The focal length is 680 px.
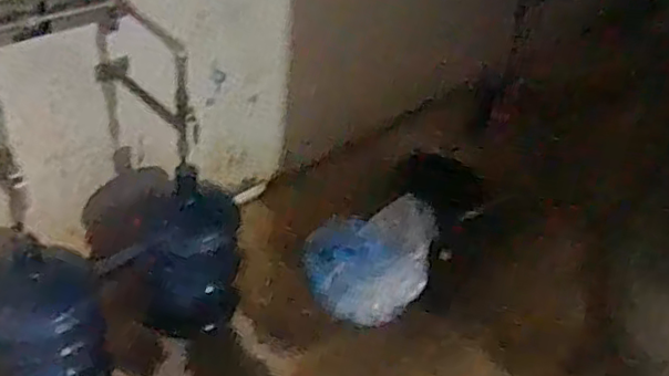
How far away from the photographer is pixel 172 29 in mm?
1715

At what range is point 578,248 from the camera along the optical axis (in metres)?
1.94

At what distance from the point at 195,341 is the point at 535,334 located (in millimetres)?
972

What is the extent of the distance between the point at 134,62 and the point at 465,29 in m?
1.10

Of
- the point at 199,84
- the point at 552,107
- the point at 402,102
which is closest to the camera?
the point at 199,84

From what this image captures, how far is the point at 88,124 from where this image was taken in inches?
66.28

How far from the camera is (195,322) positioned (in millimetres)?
1765

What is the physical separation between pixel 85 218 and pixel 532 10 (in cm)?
145.0

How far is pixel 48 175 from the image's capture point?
1655 millimetres

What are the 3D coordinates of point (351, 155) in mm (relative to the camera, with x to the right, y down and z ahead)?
(61, -116, 2431)

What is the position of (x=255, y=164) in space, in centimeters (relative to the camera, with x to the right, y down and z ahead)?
(-25.4, -7.6, 219.1)

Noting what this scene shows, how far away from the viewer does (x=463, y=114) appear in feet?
7.42

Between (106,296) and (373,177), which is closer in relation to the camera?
(106,296)

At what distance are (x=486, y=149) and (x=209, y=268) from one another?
1.01m

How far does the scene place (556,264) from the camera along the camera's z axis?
6.622 feet

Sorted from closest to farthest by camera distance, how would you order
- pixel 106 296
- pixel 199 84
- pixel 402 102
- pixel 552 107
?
1. pixel 106 296
2. pixel 199 84
3. pixel 552 107
4. pixel 402 102

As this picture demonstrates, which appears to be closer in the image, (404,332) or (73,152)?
(73,152)

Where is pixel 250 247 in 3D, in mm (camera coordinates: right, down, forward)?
(-264, 187, 2162)

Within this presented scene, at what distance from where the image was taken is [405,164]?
2380 millimetres

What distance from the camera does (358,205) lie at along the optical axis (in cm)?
243.1

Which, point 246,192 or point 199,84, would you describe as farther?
point 246,192

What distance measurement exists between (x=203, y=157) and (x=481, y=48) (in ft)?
3.12

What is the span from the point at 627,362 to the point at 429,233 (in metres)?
0.60
